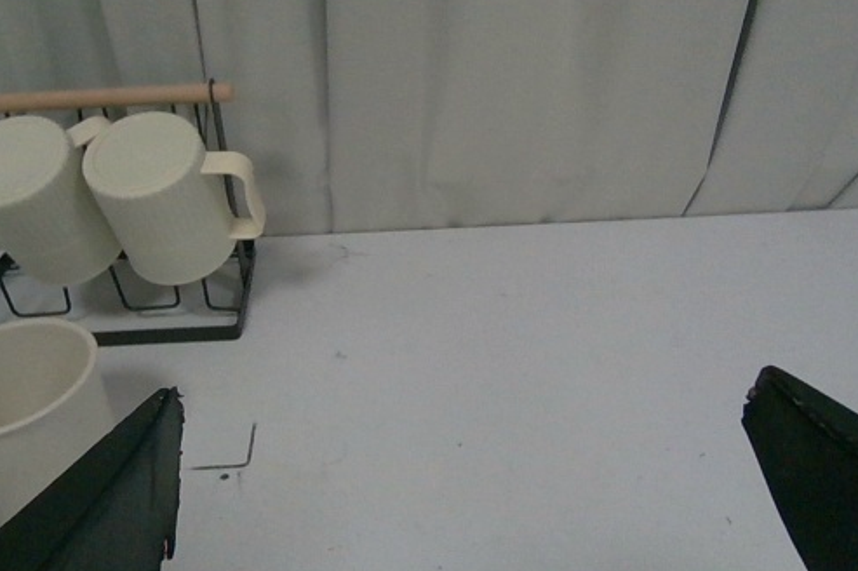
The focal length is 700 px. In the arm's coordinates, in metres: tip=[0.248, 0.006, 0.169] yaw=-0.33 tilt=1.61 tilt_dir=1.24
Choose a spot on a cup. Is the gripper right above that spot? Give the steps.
Cup: pixel (9, 406)
Spot straight below the gripper: below the image
Error right in the image ≈ -0.236 m
Error up in the image ≈ 0.238 m
Image right, in the arm's axes = (cos(yaw), sin(yaw)) = (cos(-0.33), sin(-0.33)) = (0.946, -0.324)
Image up, in the arm's axes = (-sin(yaw), cos(yaw)) = (0.324, 0.946)
Move = error right × image right + error up × image up = -0.236 × (0.946, -0.324) + 0.238 × (0.324, 0.946) = (-0.146, 0.302) m
Goal = tip + move = (0.248, 0.006) + (-0.146, 0.302) = (0.102, 0.308) m
Length of the move = √((-0.146)² + 0.302²) = 0.335 m
Lined up (within 0.02 m)? 0.335 ≥ 0.02, so no
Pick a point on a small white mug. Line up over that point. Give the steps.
Small white mug: pixel (18, 180)
Spot straight below the gripper: below the image
Error right in the image ≈ -0.229 m
Error up in the image ≈ 0.304 m
Image right, in the arm's axes = (cos(yaw), sin(yaw)) = (cos(-0.33), sin(-0.33)) = (0.946, -0.324)
Image up, in the arm's axes = (-sin(yaw), cos(yaw)) = (0.324, 0.946)
Move = error right × image right + error up × image up = -0.229 × (0.946, -0.324) + 0.304 × (0.324, 0.946) = (-0.118, 0.362) m
Goal = tip + move = (0.248, 0.006) + (-0.118, 0.362) = (0.130, 0.368) m
Length of the move = √((-0.118)² + 0.362²) = 0.381 m
Lined up already (within 0.02 m)? 0.381 ≥ 0.02, so no
